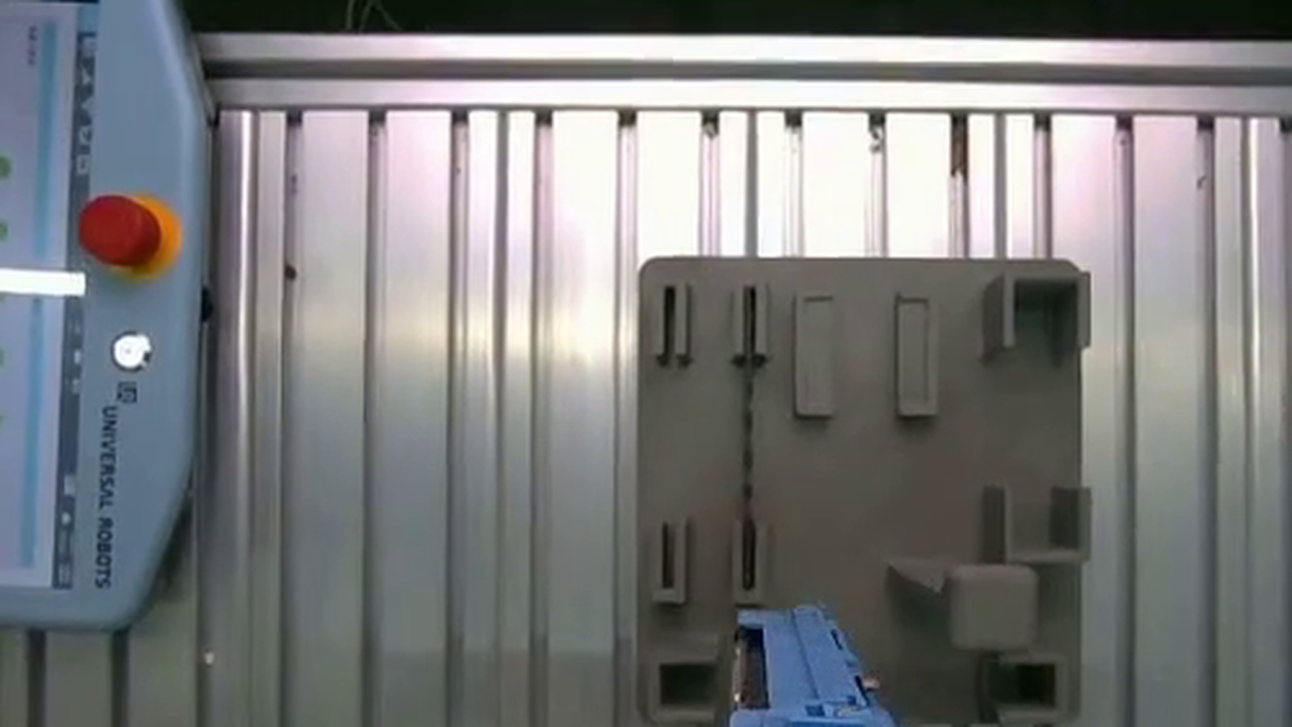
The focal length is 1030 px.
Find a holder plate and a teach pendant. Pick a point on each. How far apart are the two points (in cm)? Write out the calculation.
Holder plate: pixel (860, 493), depth: about 47.8 cm
Teach pendant: pixel (34, 284), depth: about 45.0 cm
Gap in the image plane: about 38.1 cm
Depth gap = 47.8 - 45.0 = 2.8 cm
Total distance = sqrt(gap in the image plane^2 + depth gap^2) = sqrt(38.1^2 + 2.8^2) = 38.2 cm
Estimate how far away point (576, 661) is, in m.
0.49
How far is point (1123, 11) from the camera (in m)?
1.33
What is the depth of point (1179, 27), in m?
1.33
